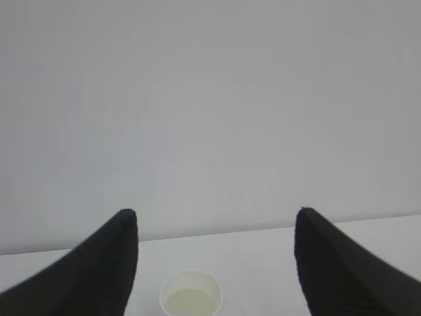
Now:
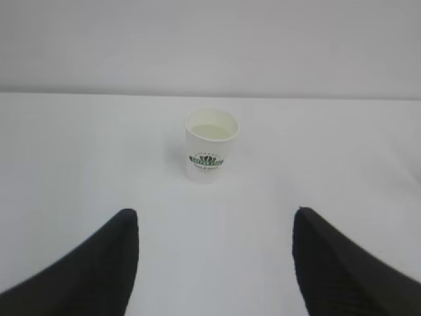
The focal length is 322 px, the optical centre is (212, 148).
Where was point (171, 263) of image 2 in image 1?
out of view
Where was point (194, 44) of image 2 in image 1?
[126, 192]
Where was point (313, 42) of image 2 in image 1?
[247, 175]
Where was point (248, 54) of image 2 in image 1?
[185, 194]
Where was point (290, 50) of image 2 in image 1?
[226, 184]
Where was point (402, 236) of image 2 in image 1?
out of view
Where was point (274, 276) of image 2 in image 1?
out of view
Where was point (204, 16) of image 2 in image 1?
[133, 166]
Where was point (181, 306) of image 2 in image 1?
out of view
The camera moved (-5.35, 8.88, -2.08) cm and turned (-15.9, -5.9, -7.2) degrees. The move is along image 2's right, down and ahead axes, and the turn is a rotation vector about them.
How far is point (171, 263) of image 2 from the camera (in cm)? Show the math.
Match in image 1: out of view, so can't triangulate
Depth ~ 34.0 cm
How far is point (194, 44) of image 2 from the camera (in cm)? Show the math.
Match in image 1: (126, 192)
Lens distortion: small
Corrected for the turn = (126, 192) rotated by (15.9, 5.9, 7.2) degrees = (161, 93)
Disparity in y = 93 - 44 = 49 px
Pixels from centre = 93 - 148 = -55 px
Depth = (focal length * move down - pixels from centre * move ahead) / disparity = (322 * 8.88 - (-55) * (-2.08)) / 49 = (2859.36 - 114.4) / 49 = 2744.96 / 49 = 56.0 cm
